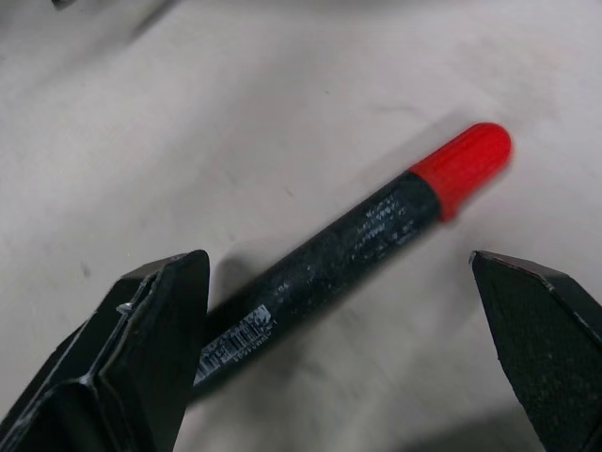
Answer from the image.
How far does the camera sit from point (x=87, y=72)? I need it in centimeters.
14.1 cm
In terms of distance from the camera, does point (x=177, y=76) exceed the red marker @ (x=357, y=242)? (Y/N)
Y
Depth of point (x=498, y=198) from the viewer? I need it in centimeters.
10.7 cm
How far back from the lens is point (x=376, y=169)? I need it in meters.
0.115 m
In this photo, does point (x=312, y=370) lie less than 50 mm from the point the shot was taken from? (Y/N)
N
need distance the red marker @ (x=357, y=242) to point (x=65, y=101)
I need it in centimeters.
12.2 cm
